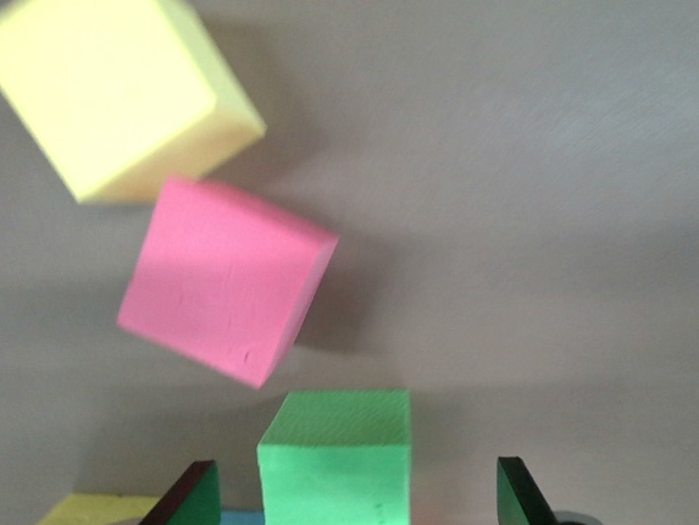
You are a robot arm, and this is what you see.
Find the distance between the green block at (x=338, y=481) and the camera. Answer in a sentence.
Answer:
As far as I can tell, the green block at (x=338, y=481) is 17.9 centimetres from the camera.
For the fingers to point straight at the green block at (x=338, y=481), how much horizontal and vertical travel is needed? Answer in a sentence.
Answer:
Aiming the tool tip at the green block at (x=338, y=481) without moving forward requires 0.8 centimetres left and 1.3 centimetres down.
